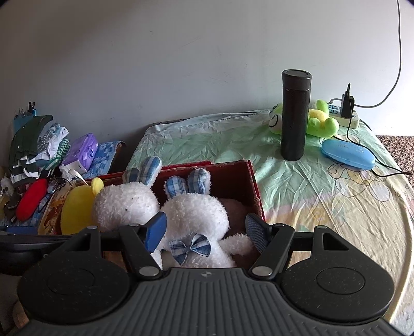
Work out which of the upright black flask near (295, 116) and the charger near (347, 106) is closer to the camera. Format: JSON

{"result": "upright black flask"}

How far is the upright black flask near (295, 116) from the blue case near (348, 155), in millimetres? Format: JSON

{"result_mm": 179}

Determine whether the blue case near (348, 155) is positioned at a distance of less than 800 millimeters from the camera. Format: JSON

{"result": true}

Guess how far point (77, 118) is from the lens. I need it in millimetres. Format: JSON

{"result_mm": 677}

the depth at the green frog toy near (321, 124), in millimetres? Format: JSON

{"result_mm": 439}

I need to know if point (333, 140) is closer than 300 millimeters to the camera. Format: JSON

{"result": false}

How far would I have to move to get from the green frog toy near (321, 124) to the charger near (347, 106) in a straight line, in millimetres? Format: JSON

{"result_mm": 146}

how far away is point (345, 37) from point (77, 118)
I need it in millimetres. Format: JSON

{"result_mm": 1081}

